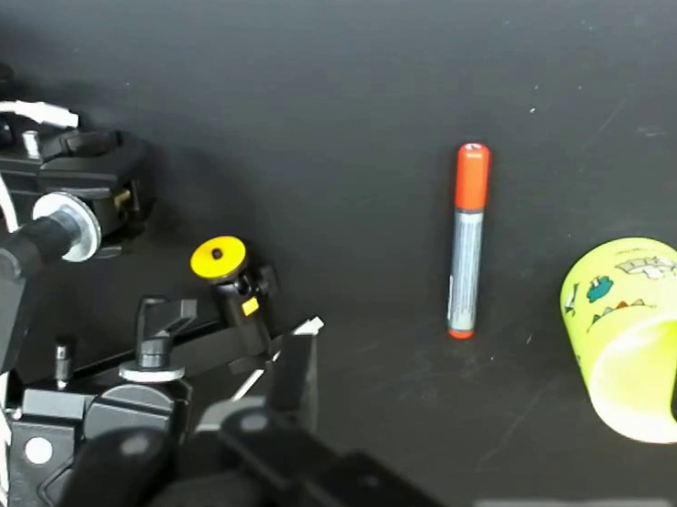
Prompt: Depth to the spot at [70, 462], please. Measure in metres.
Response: I'd say 0.351 m.

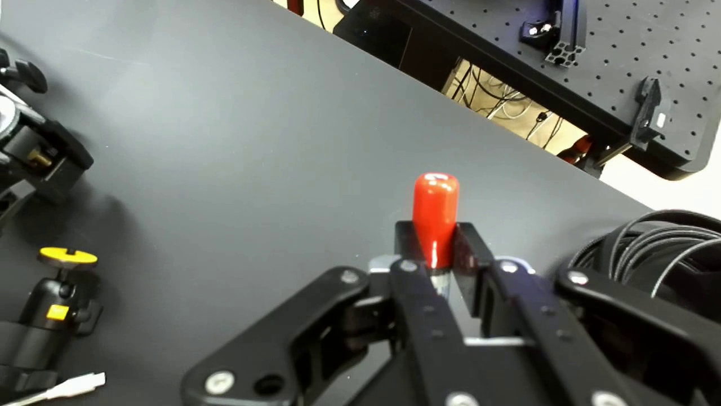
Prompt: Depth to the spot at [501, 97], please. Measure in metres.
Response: I'd say 1.281 m.

